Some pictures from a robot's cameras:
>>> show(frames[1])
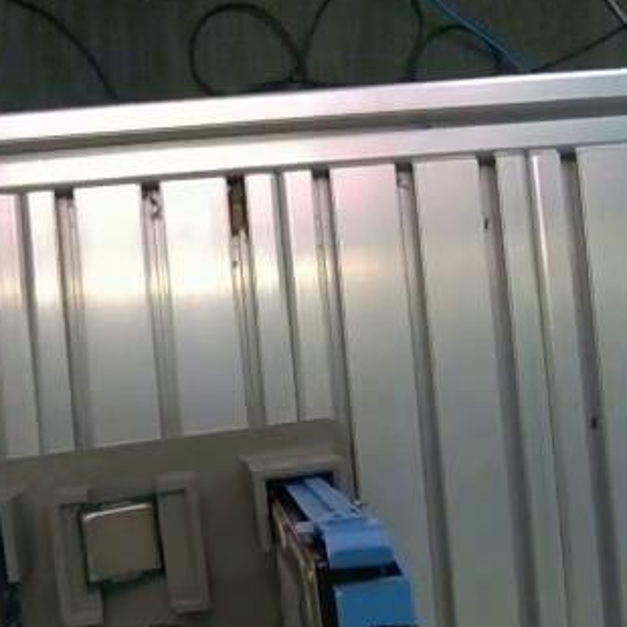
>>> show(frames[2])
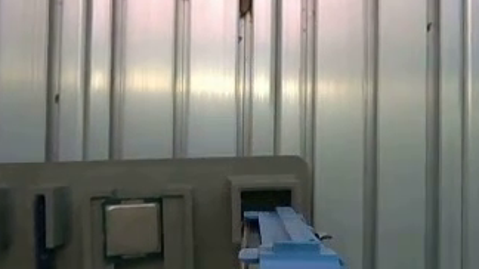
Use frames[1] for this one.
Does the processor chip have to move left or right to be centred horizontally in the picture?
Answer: Right.
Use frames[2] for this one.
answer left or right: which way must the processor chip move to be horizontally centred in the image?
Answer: Right.
